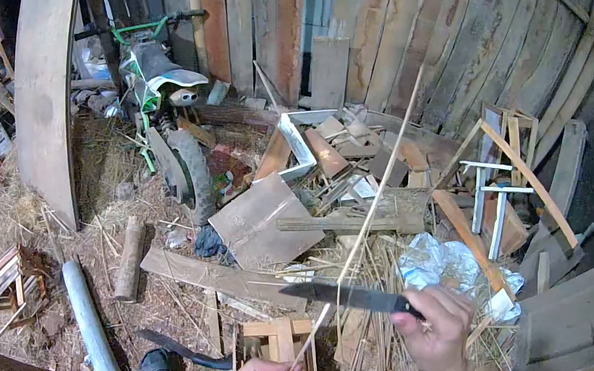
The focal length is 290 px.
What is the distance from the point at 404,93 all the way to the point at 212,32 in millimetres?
978

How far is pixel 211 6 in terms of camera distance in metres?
1.13

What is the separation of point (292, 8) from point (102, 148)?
105.7cm

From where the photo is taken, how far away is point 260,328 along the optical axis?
25.85 inches

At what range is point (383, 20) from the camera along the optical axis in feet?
3.63

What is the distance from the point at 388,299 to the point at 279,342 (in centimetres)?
48.0

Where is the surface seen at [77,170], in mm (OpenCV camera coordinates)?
(-967, -103, 1029)

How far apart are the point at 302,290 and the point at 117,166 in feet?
4.15

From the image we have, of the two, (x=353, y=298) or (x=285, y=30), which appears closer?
(x=353, y=298)

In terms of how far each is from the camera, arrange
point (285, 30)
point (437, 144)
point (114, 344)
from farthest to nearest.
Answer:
point (437, 144)
point (285, 30)
point (114, 344)

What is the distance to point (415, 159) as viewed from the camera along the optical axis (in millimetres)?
1310

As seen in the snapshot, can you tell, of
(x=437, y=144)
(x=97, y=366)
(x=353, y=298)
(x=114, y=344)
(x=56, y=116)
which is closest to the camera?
(x=353, y=298)

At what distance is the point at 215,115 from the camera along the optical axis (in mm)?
1394

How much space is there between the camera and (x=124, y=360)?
640 millimetres

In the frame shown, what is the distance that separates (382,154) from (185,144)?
2.878 ft

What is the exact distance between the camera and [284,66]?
132.9cm

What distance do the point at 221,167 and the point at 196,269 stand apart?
453 mm

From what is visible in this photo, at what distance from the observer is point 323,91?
4.583 feet

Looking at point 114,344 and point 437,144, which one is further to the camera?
point 437,144

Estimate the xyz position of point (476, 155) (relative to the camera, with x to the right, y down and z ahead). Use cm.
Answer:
(100.5, -20.2, 139.6)

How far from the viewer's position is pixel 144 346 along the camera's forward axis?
70.2cm

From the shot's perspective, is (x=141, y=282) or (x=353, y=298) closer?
(x=353, y=298)

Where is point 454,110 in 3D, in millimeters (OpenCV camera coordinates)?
(836, -418, 1341)
